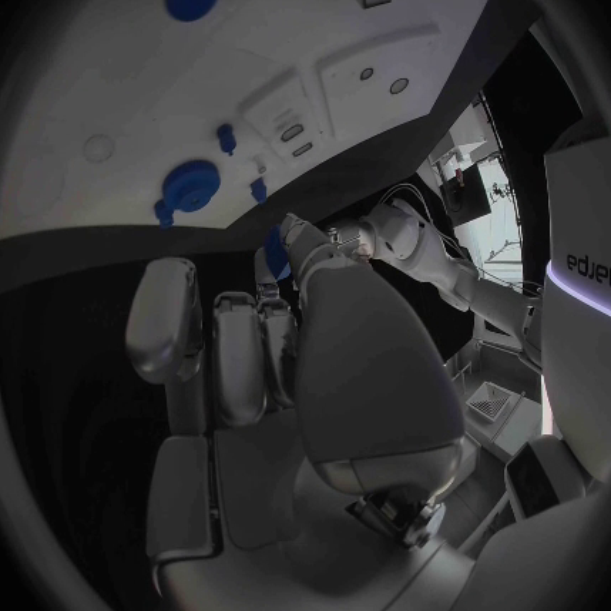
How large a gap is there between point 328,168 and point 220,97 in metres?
0.24

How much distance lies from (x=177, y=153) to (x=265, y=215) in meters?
0.27

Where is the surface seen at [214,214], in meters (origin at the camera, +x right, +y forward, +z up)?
(-0.140, 0.264, 0.110)

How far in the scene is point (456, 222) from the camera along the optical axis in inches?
52.43

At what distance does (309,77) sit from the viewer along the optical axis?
0.361ft

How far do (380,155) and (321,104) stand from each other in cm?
23.6

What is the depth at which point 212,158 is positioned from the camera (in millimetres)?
155

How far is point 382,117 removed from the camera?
186 millimetres

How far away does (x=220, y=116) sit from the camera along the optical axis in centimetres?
11.3

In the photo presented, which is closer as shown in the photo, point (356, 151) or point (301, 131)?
point (301, 131)

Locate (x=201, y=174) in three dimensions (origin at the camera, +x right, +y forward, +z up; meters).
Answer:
(-0.102, 0.155, 0.100)

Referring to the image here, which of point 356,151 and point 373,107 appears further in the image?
point 356,151

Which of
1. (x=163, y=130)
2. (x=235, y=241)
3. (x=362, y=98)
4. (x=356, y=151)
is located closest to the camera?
(x=163, y=130)

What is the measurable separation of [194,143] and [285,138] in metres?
0.09

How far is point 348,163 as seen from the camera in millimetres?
304

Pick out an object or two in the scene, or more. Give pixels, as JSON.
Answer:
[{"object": "board", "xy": [103, 80]}]

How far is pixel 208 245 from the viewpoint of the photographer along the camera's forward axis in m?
0.38

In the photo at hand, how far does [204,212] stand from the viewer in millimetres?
243
